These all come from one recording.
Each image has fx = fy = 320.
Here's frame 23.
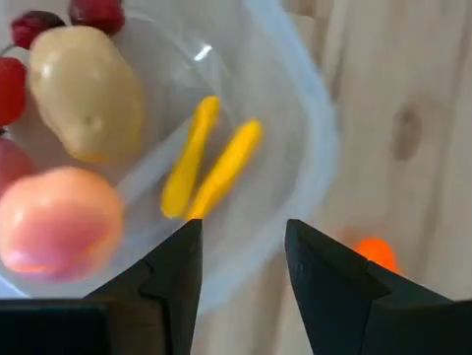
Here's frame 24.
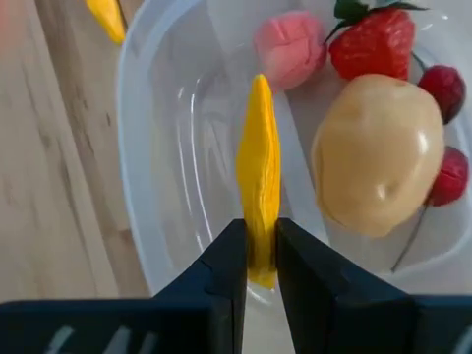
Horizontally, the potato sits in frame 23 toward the left.
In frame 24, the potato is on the right.
